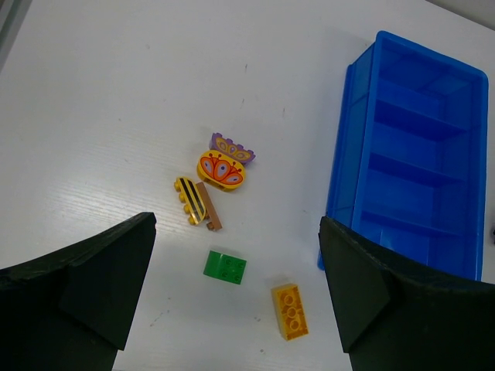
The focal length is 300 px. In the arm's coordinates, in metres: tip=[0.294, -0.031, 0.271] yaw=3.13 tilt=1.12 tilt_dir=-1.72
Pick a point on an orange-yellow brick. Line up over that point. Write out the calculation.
Orange-yellow brick: pixel (288, 301)
Going straight down, the gripper lands at: (191, 242)
Gap right in the picture ≈ 0.127 m
Gap up in the picture ≈ -0.076 m
Picture right, in the arm's axes = (cos(yaw), sin(yaw)) = (cos(3.13), sin(3.13)) = (-1.000, 0.012)
Picture up, in the arm's axes = (-sin(yaw), cos(yaw)) = (-0.012, -1.000)
Move = gap right × picture right + gap up × picture up = 0.127 × (-1.000, 0.012) + (-0.076) × (-0.012, -1.000) = (-0.126, 0.078) m
Target = tip + move = (0.294, -0.031) + (-0.126, 0.078) = (0.168, 0.047) m
Distance to move = √((-0.126)² + 0.078²) = 0.148 m
Lined up before the move (within 0.02 m)? 0.148 ≥ 0.02, so no
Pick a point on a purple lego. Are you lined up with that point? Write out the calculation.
Purple lego: pixel (224, 146)
Going straight down, the gripper lands at: (191, 242)
Gap right in the picture ≈ 0.034 m
Gap up in the picture ≈ 0.121 m
Picture right, in the arm's axes = (cos(yaw), sin(yaw)) = (cos(3.13), sin(3.13)) = (-1.000, 0.012)
Picture up, in the arm's axes = (-sin(yaw), cos(yaw)) = (-0.012, -1.000)
Move = gap right × picture right + gap up × picture up = 0.034 × (-1.000, 0.012) + 0.121 × (-0.012, -1.000) = (-0.035, -0.121) m
Target = tip + move = (0.294, -0.031) + (-0.035, -0.121) = (0.259, -0.152) m
Distance to move = √((-0.035)² + (-0.121)²) = 0.126 m
Lined up (within 0.02 m)? 0.126 ≥ 0.02, so no
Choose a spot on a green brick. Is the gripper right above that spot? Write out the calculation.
Green brick: pixel (224, 267)
Going straight down, the gripper lands at: (191, 242)
Gap right in the picture ≈ 0.041 m
Gap up in the picture ≈ -0.032 m
Picture right, in the arm's axes = (cos(yaw), sin(yaw)) = (cos(3.13), sin(3.13)) = (-1.000, 0.012)
Picture up, in the arm's axes = (-sin(yaw), cos(yaw)) = (-0.012, -1.000)
Move = gap right × picture right + gap up × picture up = 0.041 × (-1.000, 0.012) + (-0.032) × (-0.012, -1.000) = (-0.041, 0.032) m
Target = tip + move = (0.294, -0.031) + (-0.041, 0.032) = (0.253, 0.001) m
Distance to move = √((-0.041)² + 0.032²) = 0.052 m
Lined up (within 0.02 m)? 0.052 ≥ 0.02, so no
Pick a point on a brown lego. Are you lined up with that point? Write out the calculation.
Brown lego: pixel (213, 224)
Going straight down, the gripper lands at: (191, 242)
Gap right in the picture ≈ 0.024 m
Gap up in the picture ≈ 0.020 m
Picture right, in the arm's axes = (cos(yaw), sin(yaw)) = (cos(3.13), sin(3.13)) = (-1.000, 0.012)
Picture up, in the arm's axes = (-sin(yaw), cos(yaw)) = (-0.012, -1.000)
Move = gap right × picture right + gap up × picture up = 0.024 × (-1.000, 0.012) + 0.020 × (-0.012, -1.000) = (-0.024, -0.020) m
Target = tip + move = (0.294, -0.031) + (-0.024, -0.020) = (0.270, -0.051) m
Distance to move = √((-0.024)² + (-0.020)²) = 0.031 m
Lined up (within 0.02 m)? 0.031 ≥ 0.02, so no
